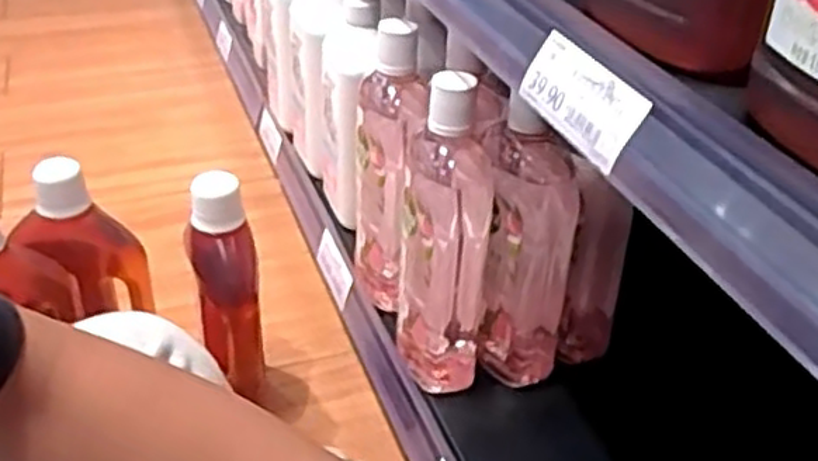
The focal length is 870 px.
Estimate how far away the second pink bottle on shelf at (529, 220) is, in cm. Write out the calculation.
Edge pixels: (516, 91), (510, 387)
Actual size ≈ 23.8 cm
Size in the image = √((516 - 510)² + (387 - 91)²) = 296 px
Distance = focal length × actual size / size in the image = 870 × 23.8 / 296 = 70.0 cm
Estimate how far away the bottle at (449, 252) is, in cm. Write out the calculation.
Edge pixels: (456, 69), (437, 393)
Actual size ≈ 25.2 cm
Size in the image = √((456 - 437)² + (393 - 69)²) = 325 px
Distance = focal length × actual size / size in the image = 870 × 25.2 / 325 = 67.5 cm
